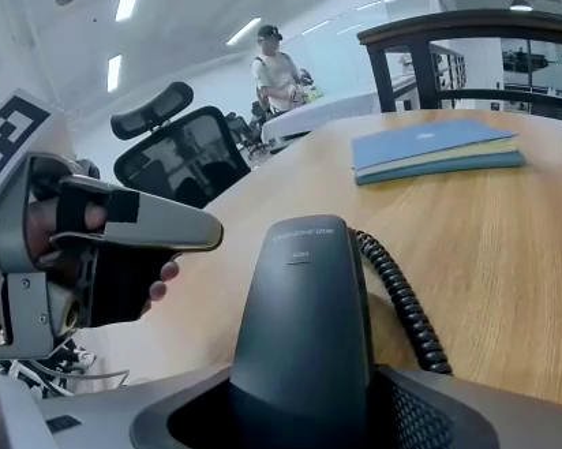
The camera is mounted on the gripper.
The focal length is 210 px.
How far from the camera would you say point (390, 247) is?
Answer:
Around 150 mm
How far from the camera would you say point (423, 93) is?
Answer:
Around 522 mm
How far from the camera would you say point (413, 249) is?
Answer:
Around 138 mm
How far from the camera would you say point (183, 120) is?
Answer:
Around 852 mm
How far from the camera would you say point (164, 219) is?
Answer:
Around 128 mm
